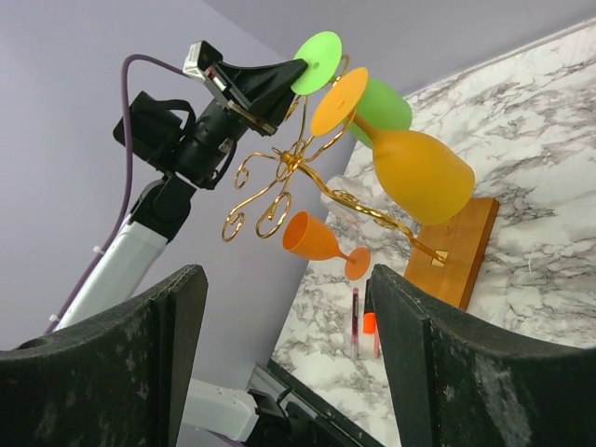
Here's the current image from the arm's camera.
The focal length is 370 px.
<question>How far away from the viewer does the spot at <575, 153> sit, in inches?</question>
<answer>The depth is 19.3 inches.</answer>
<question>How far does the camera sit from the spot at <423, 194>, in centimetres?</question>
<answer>36.7 centimetres or so.</answer>
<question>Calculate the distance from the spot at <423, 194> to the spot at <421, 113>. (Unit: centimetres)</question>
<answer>It's about 52.1 centimetres.</answer>
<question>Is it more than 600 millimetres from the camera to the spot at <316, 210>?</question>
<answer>Yep</answer>
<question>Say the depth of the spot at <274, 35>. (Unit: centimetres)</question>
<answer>88.4 centimetres from the camera.</answer>
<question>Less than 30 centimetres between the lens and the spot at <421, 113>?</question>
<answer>Nope</answer>
